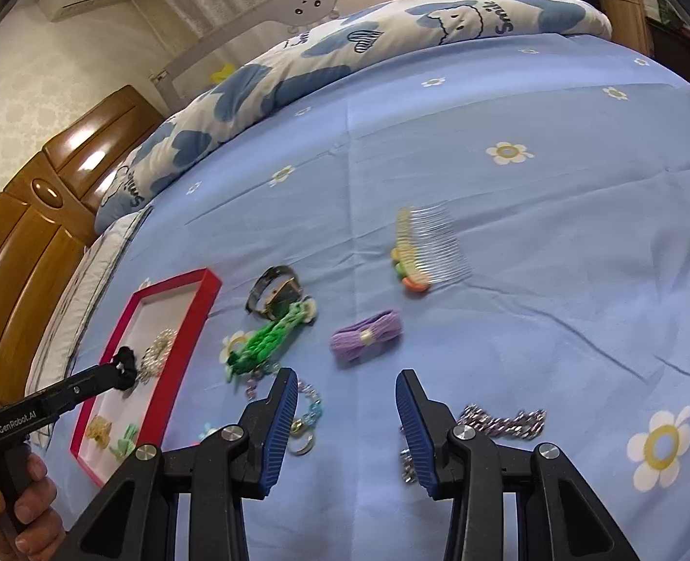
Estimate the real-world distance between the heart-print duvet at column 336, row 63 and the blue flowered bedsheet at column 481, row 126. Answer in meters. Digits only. 0.532
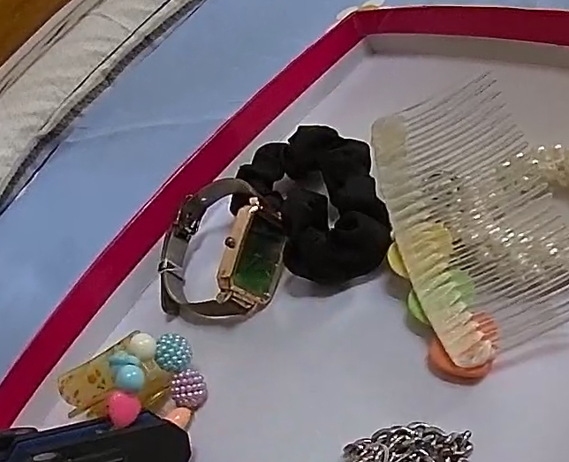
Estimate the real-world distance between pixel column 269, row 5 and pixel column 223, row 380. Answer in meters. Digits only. 0.353
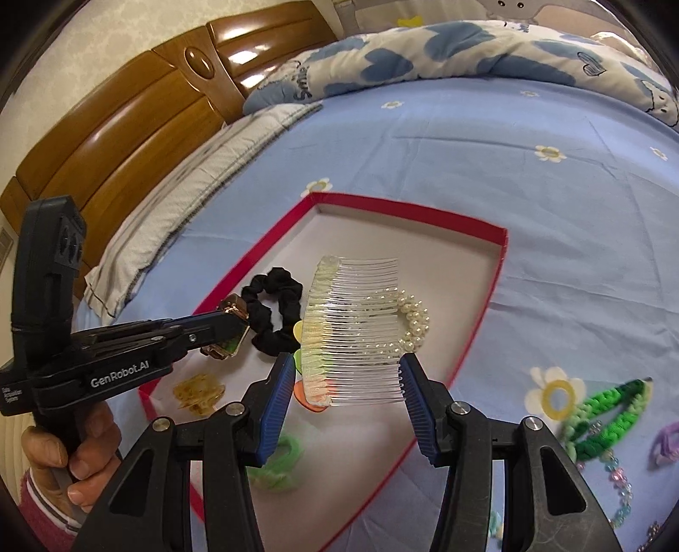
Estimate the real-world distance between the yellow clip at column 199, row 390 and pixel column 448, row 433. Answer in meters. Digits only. 0.179
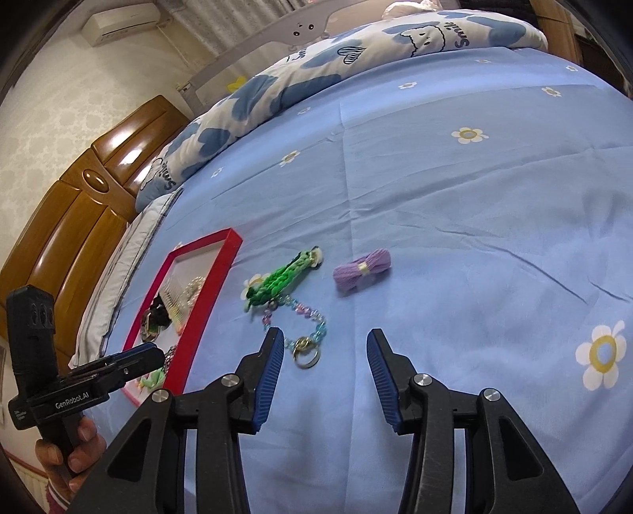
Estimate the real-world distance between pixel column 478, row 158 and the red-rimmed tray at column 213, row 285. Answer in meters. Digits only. 0.363
